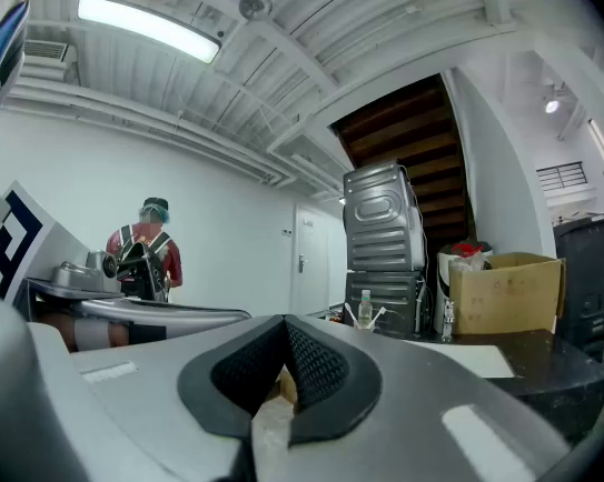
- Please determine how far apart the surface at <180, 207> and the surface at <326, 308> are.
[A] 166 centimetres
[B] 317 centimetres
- [B]
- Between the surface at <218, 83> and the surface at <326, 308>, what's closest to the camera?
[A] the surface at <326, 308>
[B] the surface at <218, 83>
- [B]
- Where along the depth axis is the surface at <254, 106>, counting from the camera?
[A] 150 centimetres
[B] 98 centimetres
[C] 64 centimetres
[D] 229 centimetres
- [A]
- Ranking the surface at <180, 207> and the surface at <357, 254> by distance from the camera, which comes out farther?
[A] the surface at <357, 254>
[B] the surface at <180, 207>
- [B]
